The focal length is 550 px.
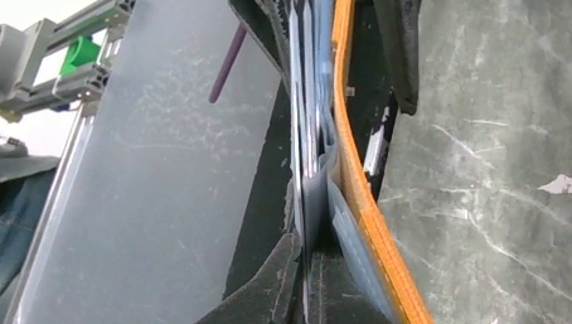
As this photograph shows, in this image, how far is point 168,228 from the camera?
1.659 ft

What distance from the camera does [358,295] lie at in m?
0.098

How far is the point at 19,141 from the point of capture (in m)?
1.101

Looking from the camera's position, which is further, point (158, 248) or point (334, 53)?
point (158, 248)

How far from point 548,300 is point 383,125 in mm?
157

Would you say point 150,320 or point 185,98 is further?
point 185,98

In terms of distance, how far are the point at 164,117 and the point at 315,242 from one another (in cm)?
50.1

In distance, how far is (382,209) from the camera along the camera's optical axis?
13.18 inches

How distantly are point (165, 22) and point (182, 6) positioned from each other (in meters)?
0.033

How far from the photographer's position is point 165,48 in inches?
25.83

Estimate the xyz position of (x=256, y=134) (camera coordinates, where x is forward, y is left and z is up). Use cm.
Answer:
(45.5, 2.3, 2.2)

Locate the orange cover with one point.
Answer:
[363,203]

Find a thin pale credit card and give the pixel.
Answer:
(299, 121)

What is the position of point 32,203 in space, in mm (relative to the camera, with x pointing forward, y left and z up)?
(1041, 465, -78)

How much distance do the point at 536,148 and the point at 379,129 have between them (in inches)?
4.34

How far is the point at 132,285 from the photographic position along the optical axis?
51.6 cm

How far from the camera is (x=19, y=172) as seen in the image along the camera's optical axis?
1067 millimetres

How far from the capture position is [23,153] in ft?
3.575

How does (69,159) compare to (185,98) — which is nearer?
(185,98)
